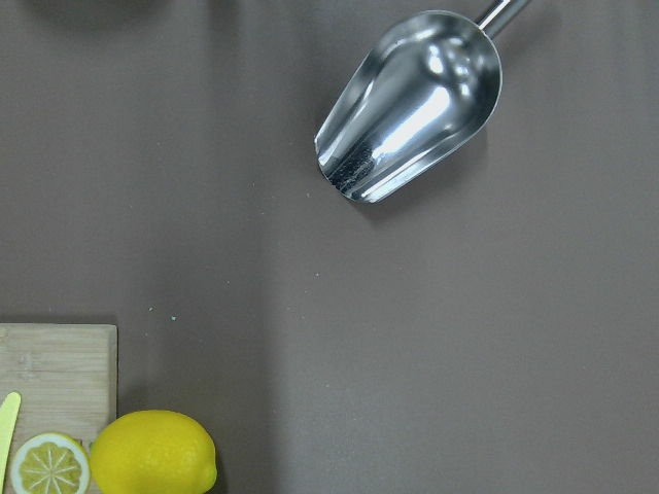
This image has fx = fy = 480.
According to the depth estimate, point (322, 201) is 37.6 centimeters from the camera.
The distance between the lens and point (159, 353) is 37.6 centimeters.
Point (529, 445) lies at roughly 36.8 centimeters from the camera.
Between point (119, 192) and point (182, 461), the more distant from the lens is point (119, 192).
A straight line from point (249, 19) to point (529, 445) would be 40.2 centimeters long.
